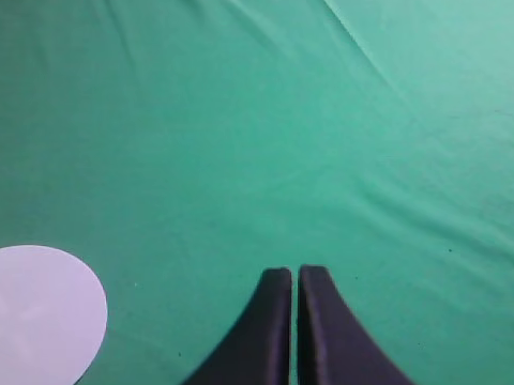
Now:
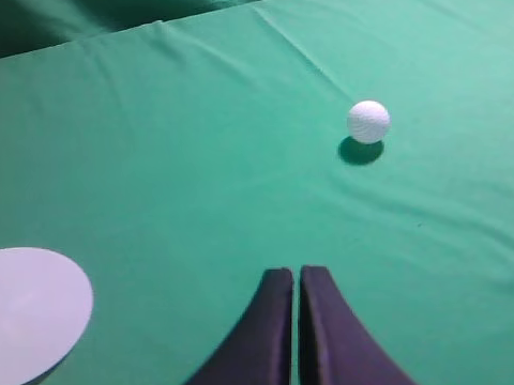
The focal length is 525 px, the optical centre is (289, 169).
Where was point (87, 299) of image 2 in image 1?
[101, 311]
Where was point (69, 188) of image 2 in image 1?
[78, 169]
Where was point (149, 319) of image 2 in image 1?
[165, 338]
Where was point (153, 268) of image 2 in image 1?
[169, 278]
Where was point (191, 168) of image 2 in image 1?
[209, 156]
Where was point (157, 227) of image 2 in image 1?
[174, 227]
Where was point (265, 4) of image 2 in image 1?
out of view
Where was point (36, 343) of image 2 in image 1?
[50, 360]
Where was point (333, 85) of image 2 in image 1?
[366, 60]
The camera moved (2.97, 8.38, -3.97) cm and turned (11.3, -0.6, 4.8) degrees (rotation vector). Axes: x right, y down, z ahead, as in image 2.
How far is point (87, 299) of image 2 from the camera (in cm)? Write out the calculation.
In image 1: (101, 311)
Lens distortion: small
With the camera's turn undone = (101, 311) rotated by (-11.3, 0.6, -4.8) degrees = (110, 446)
Parallax in y = 446 - 299 = 147 px
Pixels from centre = 446 - 169 = 277 px
Depth = (focal length × move down - pixels from centre × move ahead) / parallax = (525 × 8.38 - 277 × (-3.97)) / 147 = (4399.5 - (-1099.69)) / 147 = 5499.19 / 147 = 37.4 cm
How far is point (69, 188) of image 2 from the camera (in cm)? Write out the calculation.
In image 1: (78, 169)
Lens distortion: small
With the camera's turn undone = (78, 169) rotated by (-11.3, 0.6, -4.8) degrees = (85, 292)
Parallax in y = 292 - 188 = 104 px
Pixels from centre = 292 - 169 = 123 px
Depth = (focal length × move down - pixels from centre × move ahead) / parallax = (525 × 8.38 - 123 × (-3.97)) / 104 = (4399.5 - (-488.31)) / 104 = 4887.81 / 104 = 47.0 cm
